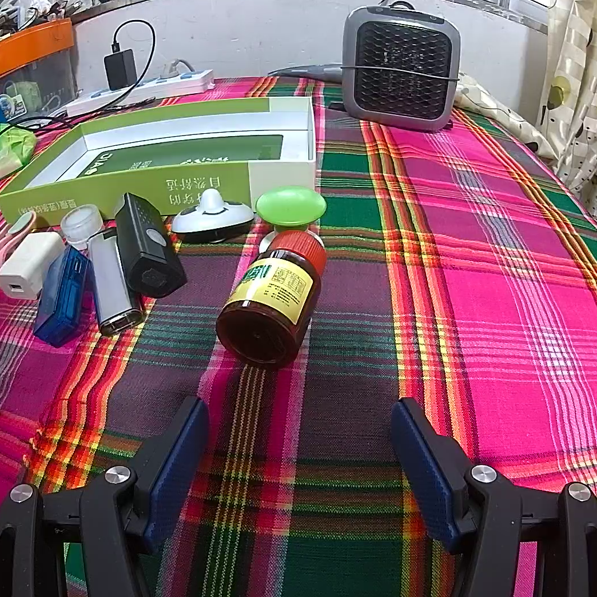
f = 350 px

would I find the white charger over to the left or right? left
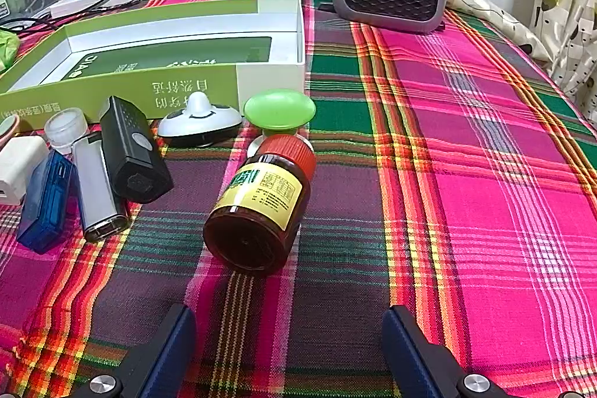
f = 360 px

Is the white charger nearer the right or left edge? left
